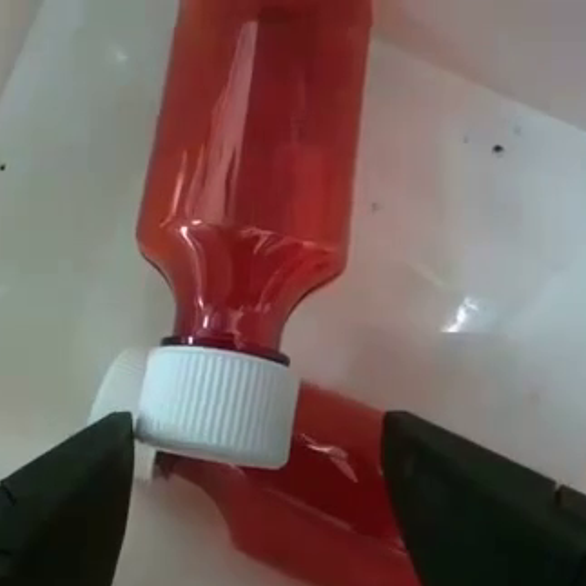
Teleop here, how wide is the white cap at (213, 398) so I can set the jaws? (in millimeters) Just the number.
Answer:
20
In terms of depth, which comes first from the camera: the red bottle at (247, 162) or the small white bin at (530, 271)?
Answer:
red bottle
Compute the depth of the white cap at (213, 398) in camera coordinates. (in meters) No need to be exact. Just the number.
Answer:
0.10
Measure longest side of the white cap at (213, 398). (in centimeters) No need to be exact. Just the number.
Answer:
3
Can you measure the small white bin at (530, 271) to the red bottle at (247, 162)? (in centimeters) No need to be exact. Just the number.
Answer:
8
